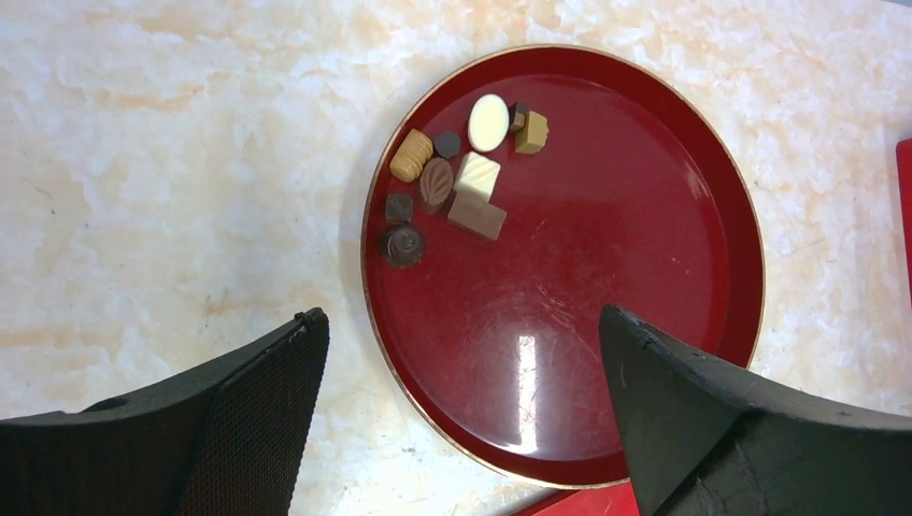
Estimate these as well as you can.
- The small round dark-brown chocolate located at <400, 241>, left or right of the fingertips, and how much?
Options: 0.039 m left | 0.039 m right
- 0.039 m left
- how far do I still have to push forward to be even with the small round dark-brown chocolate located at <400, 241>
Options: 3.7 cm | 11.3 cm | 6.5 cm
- 11.3 cm
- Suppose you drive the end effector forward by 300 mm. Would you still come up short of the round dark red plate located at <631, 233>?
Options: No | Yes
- No
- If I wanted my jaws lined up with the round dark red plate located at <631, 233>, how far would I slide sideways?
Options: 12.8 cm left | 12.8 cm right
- 12.8 cm right
